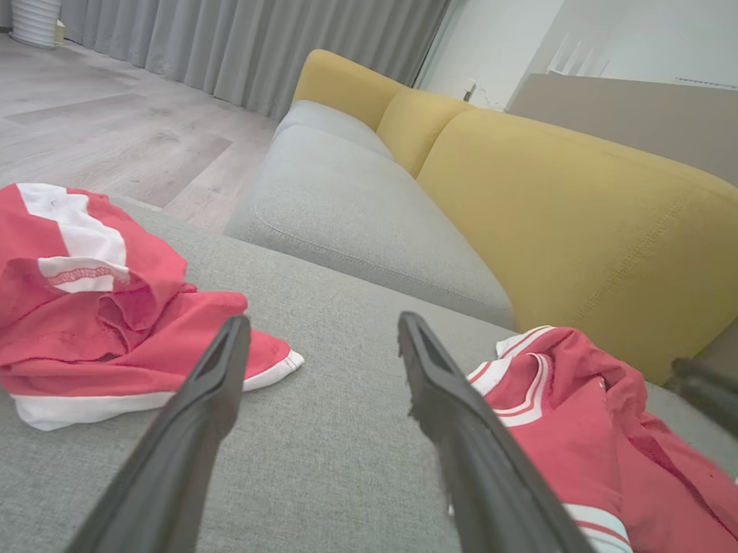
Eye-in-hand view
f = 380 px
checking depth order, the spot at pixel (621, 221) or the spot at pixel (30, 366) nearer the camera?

the spot at pixel (30, 366)

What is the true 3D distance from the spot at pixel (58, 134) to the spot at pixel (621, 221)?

5.8 feet

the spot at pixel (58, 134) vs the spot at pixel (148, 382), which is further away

the spot at pixel (58, 134)

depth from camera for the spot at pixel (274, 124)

10.5 feet

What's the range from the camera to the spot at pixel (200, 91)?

10.6 feet

